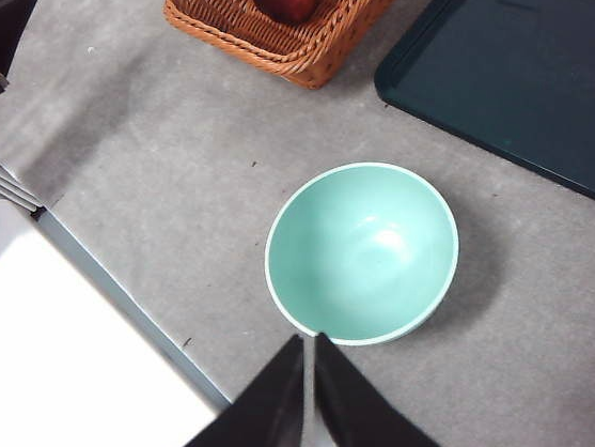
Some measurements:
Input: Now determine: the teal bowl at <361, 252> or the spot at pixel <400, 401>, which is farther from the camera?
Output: The teal bowl at <361, 252> is further away.
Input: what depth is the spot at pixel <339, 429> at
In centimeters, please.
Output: Roughly 8.0 cm from the viewpoint.
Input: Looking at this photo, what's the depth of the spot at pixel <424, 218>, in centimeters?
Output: It's about 31.5 cm away.
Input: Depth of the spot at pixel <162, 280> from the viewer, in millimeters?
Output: Close to 401 mm.
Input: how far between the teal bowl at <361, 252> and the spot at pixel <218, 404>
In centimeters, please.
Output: Roughly 14.9 cm in a straight line.
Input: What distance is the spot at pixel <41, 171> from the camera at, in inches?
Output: The spot at pixel <41, 171> sits about 20.2 in away.
